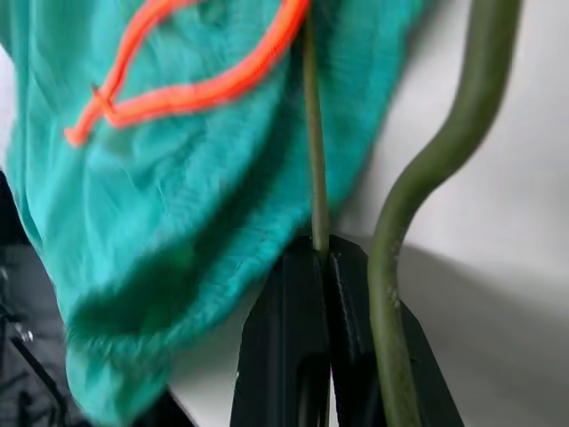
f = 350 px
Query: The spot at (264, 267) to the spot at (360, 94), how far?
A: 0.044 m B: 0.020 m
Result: A
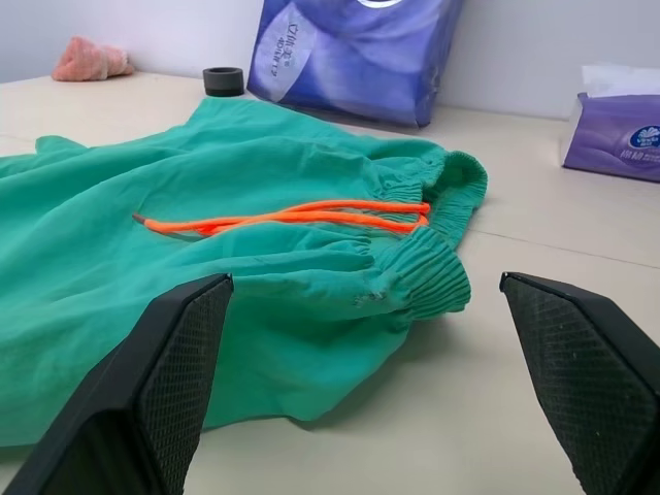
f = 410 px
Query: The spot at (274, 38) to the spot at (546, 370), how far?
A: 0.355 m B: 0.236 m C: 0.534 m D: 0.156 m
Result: C
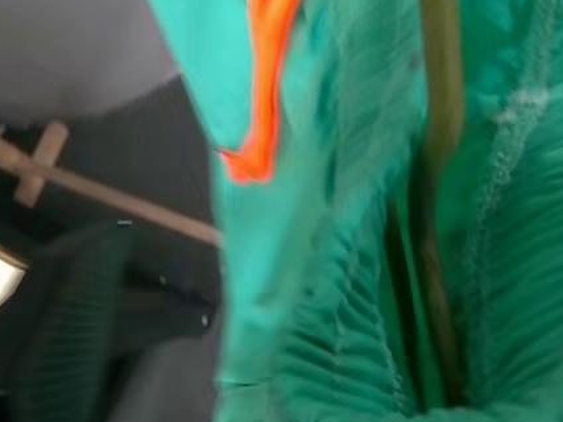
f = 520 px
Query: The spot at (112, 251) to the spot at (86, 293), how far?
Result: 0.012 m
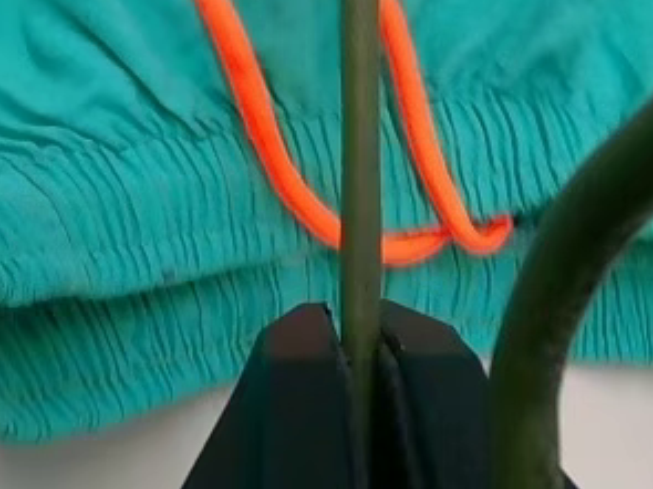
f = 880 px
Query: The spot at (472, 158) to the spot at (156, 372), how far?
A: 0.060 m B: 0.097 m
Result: A
